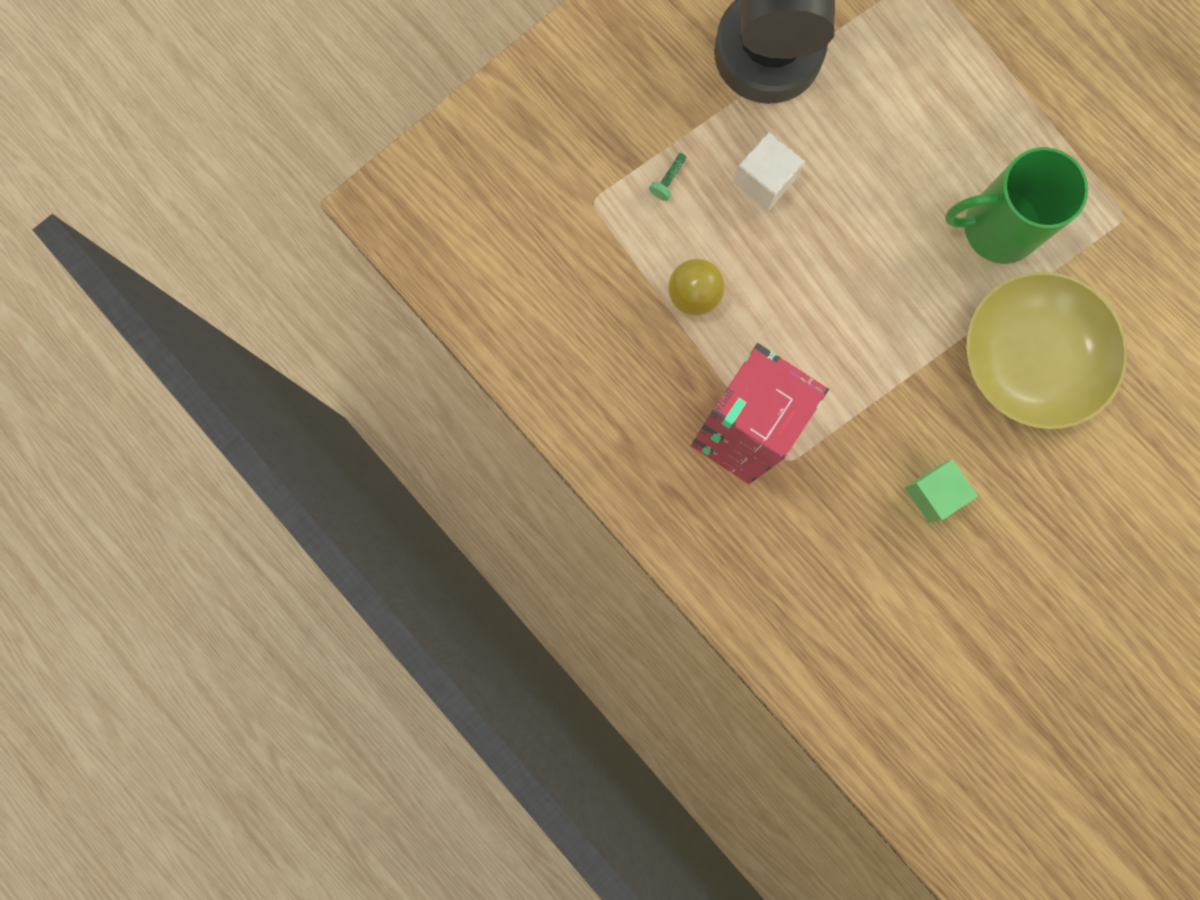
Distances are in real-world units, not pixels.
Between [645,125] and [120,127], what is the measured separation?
1.181 meters

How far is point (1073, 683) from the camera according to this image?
3.405 ft

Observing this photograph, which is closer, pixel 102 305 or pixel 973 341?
pixel 102 305

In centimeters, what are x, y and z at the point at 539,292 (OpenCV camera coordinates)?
(-6.2, -16.1, 109.0)

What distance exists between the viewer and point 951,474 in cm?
102.3

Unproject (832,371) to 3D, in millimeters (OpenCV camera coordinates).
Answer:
(236, -80, 1079)

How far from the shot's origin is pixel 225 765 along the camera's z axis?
1.716m

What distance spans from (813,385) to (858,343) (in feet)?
0.785

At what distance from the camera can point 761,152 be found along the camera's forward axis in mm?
1061

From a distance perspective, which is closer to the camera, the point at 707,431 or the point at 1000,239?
the point at 707,431

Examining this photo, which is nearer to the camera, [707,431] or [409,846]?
[707,431]

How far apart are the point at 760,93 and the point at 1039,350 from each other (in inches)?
15.22

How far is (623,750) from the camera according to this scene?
1.551 meters

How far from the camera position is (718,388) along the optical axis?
1077 millimetres

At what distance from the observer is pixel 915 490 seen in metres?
1.037

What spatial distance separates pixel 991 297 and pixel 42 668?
155.1 centimetres

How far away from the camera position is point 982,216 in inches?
41.32
